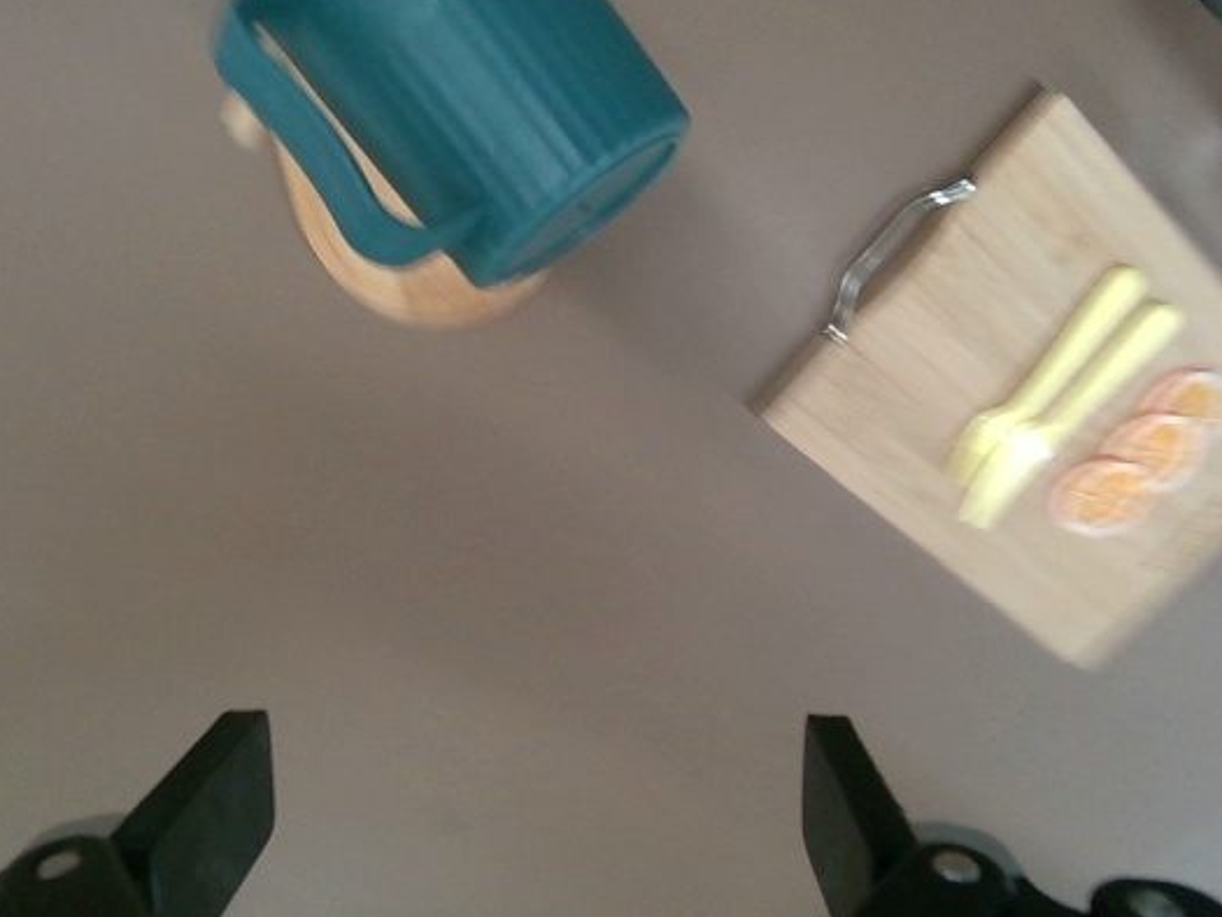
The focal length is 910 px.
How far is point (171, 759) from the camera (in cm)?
57.7
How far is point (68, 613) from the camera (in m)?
0.527
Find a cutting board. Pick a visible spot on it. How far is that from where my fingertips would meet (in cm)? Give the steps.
Where the fingertips would meet: at (537, 767), depth: about 16.4 cm
Cutting board: at (878, 406), depth: about 53.6 cm
Forward = object depth - fingertip depth = 53.6 - 16.4 = 37.2 cm
Right of the fingertips: about 18.0 cm
Down from the fingertips: about -7.4 cm
Distance = sqrt(forward^2 + right^2 + down^2) = sqrt(37.2^2 + 18.0^2 + (-7.4)^2) = 42.0 cm
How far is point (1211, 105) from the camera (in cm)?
51.0
